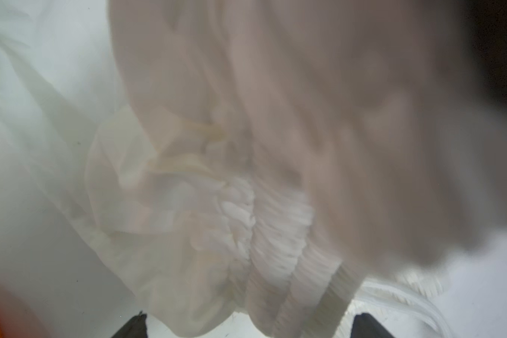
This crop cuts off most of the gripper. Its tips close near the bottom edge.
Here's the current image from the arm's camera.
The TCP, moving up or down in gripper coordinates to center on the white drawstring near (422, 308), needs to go 0.055m down.
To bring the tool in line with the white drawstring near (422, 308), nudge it right.
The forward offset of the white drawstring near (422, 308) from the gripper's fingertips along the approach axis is 0.050m.
